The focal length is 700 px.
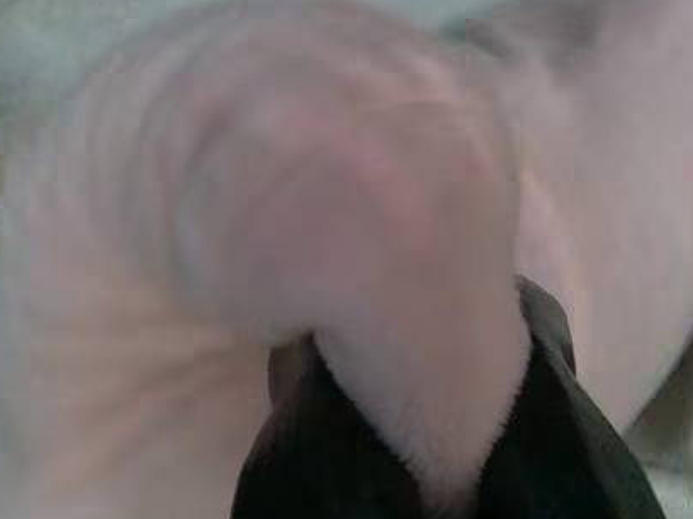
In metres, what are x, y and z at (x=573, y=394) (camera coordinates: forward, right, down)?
(0.061, 0.020, 0.012)

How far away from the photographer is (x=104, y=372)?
4.20 inches

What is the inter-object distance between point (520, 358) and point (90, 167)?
0.065m

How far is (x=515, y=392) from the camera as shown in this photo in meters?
0.060

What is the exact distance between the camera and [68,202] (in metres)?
0.100

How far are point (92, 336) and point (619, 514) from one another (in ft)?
0.259

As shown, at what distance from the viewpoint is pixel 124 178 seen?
0.297 feet

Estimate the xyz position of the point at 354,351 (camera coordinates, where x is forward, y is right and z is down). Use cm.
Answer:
(6.0, 0.1, 0.8)

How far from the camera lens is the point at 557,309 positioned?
68 millimetres

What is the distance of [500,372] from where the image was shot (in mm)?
60

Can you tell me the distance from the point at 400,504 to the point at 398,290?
0.017 metres

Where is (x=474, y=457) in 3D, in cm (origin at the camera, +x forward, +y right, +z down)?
(5.8, 1.1, 1.7)

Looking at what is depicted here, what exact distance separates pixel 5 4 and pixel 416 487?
2.774ft

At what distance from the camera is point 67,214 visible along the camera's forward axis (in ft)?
0.330

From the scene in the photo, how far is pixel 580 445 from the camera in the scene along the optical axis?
0.058 m

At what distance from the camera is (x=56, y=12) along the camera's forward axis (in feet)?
2.416
